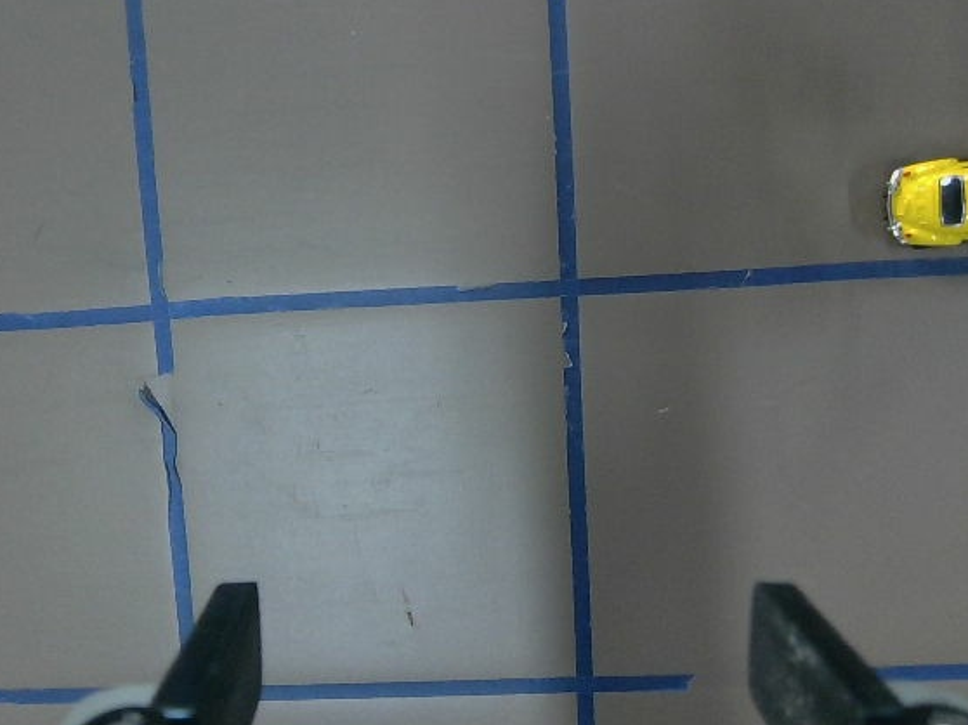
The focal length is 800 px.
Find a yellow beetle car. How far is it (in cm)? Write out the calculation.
Position in the image: (935, 196)
Edge pixels: (936, 160), (936, 245)
Span in pixels = 245 − 160 = 85 px
True span ≈ 4.6 cm
Depth = focal length × true span ÷ span in pixels = 800 × 4.6 ÷ 85 = 43.3 cm
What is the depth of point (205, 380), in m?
0.486
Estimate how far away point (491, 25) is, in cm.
45.9
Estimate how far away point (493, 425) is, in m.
0.478
